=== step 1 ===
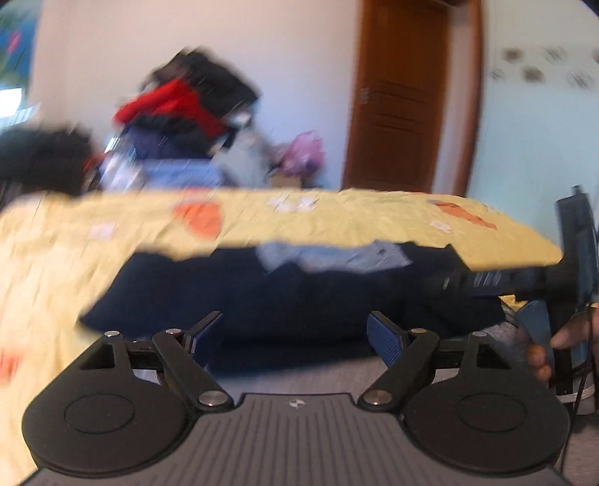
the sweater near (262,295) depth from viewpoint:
25 cm
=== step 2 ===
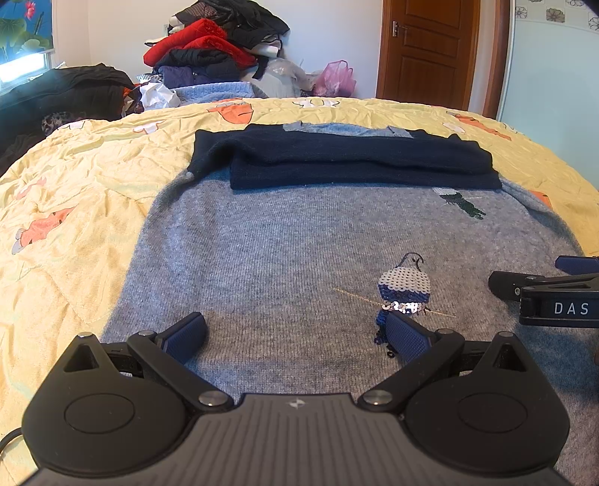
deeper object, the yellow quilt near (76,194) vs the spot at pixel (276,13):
the spot at pixel (276,13)
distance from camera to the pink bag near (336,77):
171 cm
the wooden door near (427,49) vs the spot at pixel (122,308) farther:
the wooden door near (427,49)
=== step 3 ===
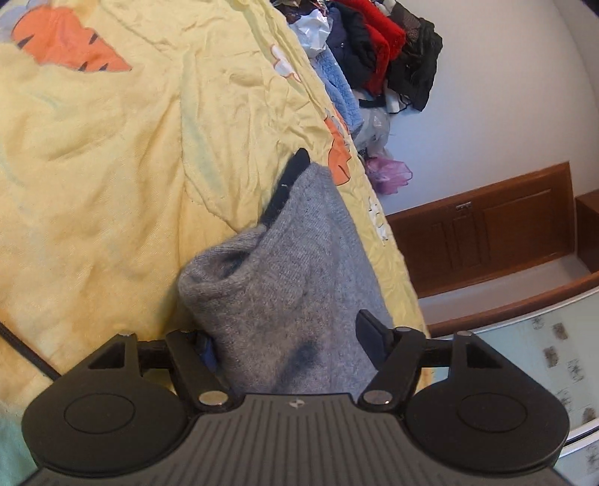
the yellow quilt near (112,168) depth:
10 cm
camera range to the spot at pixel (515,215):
187 cm
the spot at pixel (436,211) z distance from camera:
212 cm
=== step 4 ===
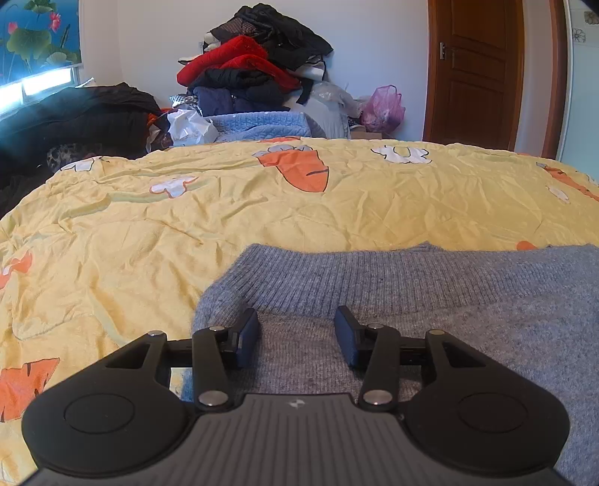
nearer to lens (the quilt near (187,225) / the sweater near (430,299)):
the sweater
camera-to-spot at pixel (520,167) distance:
40 cm
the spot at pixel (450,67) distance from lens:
156 cm
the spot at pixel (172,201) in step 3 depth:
14 cm
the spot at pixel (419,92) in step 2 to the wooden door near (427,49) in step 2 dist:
43 cm
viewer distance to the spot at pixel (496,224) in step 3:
198 cm
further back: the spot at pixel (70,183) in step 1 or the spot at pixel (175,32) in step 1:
the spot at pixel (175,32) in step 1
